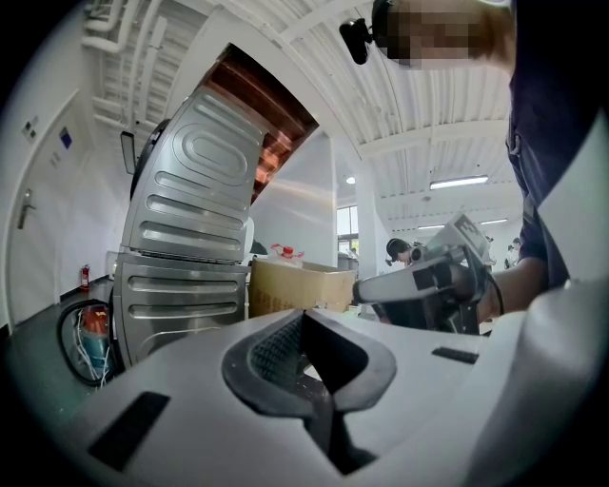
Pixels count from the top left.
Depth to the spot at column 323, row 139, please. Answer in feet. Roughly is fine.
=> 5
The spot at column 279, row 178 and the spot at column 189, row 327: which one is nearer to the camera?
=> spot at column 189, row 327
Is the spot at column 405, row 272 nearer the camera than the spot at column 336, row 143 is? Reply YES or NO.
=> YES.
